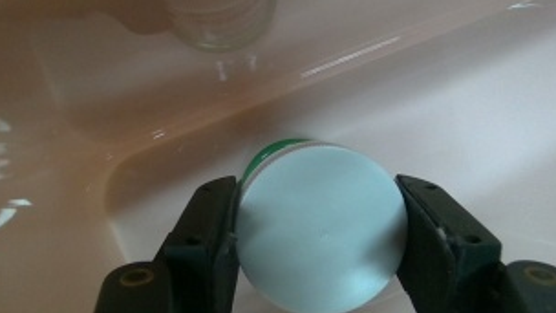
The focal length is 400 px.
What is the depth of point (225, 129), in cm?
14.4
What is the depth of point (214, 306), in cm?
7.5
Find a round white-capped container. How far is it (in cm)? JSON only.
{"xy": [317, 229], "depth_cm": 9.1}
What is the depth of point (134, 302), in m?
0.06
